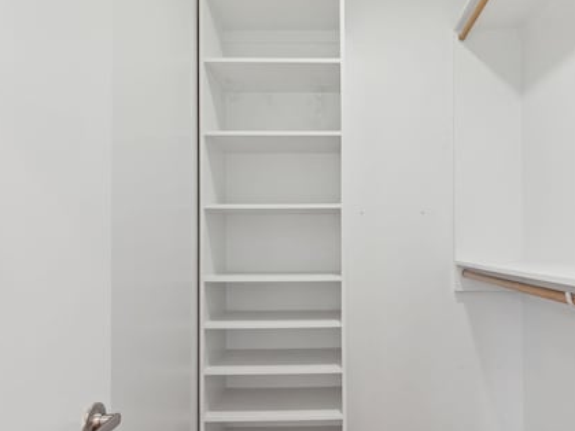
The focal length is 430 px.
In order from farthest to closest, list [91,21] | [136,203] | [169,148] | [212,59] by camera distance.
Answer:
[212,59] > [169,148] > [136,203] > [91,21]

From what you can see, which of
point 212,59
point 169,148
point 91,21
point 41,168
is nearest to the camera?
point 41,168

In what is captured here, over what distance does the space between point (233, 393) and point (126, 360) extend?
939 millimetres

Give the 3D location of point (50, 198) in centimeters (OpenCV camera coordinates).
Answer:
(-33, -2, 65)

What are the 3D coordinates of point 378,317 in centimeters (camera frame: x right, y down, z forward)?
(42, 47, 189)

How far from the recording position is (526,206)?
1774mm

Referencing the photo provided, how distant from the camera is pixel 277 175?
2.02 metres

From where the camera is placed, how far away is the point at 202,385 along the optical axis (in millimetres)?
1618

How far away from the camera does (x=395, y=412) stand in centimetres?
184

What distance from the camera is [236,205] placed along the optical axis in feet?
6.07

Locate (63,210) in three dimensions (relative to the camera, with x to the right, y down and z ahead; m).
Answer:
(-0.33, 0.00, 0.68)

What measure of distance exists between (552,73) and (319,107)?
975mm

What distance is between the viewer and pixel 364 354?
1.88 m

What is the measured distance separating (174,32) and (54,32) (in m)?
0.90

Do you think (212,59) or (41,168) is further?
(212,59)

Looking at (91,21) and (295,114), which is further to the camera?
(295,114)

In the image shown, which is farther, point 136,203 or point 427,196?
point 427,196

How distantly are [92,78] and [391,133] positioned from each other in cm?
144

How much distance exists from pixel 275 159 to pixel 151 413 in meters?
1.19

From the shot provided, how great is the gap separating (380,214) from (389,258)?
21 cm

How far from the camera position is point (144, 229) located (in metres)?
1.23

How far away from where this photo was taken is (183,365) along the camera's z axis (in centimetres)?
150

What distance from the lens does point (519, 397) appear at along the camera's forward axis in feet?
5.82
